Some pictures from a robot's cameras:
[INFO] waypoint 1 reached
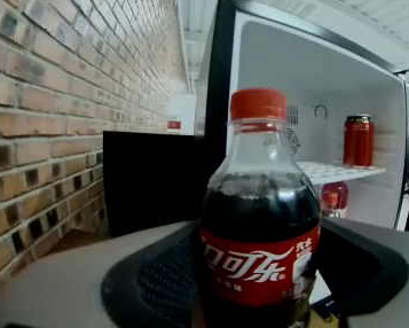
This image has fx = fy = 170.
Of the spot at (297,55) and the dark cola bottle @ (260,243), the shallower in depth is the dark cola bottle @ (260,243).
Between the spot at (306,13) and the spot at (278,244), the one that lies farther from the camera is the spot at (306,13).
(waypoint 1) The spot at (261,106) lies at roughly 3.4 inches from the camera.
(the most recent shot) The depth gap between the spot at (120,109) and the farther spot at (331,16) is 17.0 inches.
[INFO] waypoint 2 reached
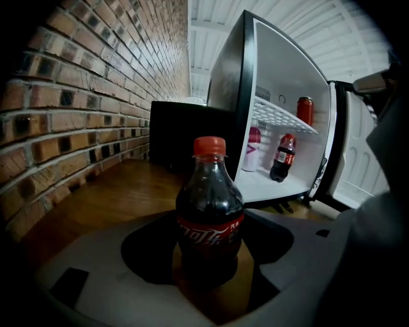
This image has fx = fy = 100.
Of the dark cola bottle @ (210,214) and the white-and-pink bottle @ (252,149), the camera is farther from the white-and-pink bottle.
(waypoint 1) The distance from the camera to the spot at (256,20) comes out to 5.5 inches.
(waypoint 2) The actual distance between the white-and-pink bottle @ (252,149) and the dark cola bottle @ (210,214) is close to 11.4 inches.
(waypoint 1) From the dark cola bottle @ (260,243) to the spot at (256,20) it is 8.0 inches.
